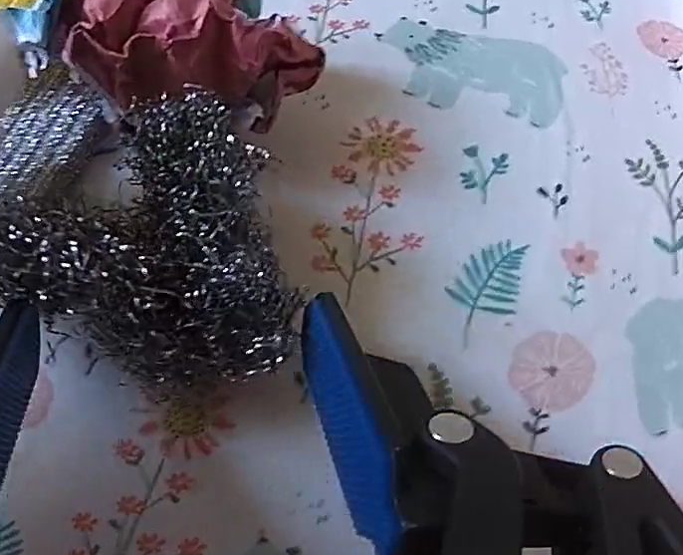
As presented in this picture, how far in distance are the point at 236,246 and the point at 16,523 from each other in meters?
0.082

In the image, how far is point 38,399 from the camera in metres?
0.134

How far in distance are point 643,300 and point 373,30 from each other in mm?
123

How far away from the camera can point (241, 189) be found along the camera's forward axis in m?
0.129

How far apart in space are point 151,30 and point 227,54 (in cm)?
1.9

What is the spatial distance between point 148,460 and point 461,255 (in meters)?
0.092

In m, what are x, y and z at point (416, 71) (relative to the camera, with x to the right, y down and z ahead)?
(0.026, -0.064, 0.190)

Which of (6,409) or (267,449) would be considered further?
(267,449)

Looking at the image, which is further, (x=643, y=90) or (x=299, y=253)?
(x=643, y=90)

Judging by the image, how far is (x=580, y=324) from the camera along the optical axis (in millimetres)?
153

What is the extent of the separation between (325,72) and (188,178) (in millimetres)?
81

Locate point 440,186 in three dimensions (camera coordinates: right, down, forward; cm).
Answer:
(2.8, -2.4, 17.0)

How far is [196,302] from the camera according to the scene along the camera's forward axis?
0.395 ft

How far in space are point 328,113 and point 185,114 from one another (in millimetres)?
60

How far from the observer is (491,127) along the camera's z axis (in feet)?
0.592

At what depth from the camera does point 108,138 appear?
170 millimetres

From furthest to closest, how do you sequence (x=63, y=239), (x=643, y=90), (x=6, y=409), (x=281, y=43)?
(x=643, y=90)
(x=281, y=43)
(x=63, y=239)
(x=6, y=409)

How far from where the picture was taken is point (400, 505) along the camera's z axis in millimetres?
80

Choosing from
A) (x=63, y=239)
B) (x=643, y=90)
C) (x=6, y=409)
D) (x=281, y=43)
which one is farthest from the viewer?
(x=643, y=90)

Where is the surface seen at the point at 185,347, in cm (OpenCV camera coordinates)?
(-3.1, 1.5, 12.2)

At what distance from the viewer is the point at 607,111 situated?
0.608 feet

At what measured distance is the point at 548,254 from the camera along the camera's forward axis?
0.162 m
